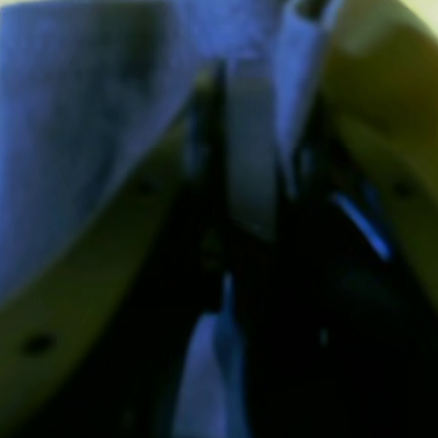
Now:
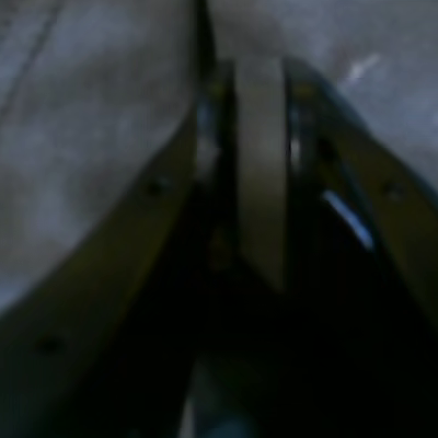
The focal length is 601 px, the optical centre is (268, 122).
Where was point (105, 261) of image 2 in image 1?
on the gripper
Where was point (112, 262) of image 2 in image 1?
on the gripper
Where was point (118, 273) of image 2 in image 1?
on the gripper
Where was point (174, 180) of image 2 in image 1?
on the gripper
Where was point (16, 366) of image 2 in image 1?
on the gripper
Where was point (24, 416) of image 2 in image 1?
on the gripper
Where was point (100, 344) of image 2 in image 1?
on the gripper
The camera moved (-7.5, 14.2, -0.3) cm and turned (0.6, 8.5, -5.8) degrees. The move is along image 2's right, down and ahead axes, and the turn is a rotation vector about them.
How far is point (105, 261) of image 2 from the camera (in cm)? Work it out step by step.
In image 1: it moves with the camera, so can't triangulate
Depth by eye ≈ 6.9 cm
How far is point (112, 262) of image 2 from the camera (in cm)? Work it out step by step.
In image 1: it moves with the camera, so can't triangulate
Depth by eye ≈ 6.9 cm
